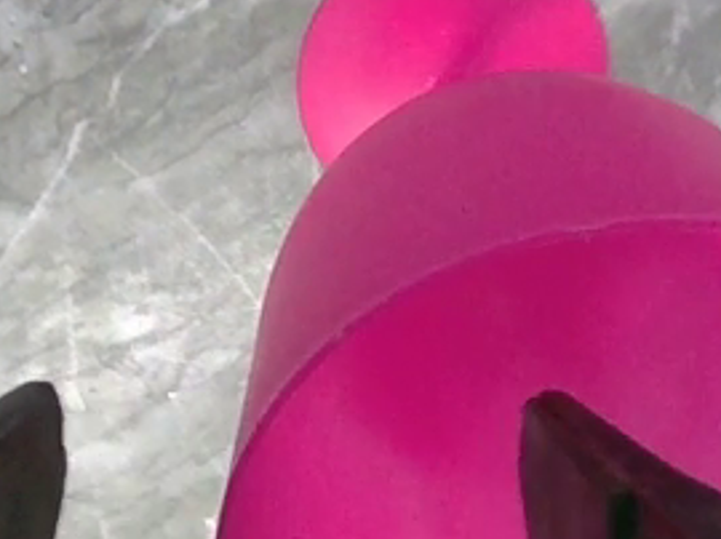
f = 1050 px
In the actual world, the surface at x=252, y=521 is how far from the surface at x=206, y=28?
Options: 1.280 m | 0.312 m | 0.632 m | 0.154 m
0.154 m

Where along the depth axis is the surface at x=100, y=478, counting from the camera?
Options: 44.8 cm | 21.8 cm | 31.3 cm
31.3 cm

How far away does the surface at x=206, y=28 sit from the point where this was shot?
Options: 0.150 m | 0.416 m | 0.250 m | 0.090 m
0.250 m

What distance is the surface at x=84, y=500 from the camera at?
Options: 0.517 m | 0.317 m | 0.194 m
0.317 m

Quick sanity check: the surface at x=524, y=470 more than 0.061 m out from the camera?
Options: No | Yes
Yes

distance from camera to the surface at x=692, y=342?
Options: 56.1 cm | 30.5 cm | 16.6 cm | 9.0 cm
16.6 cm

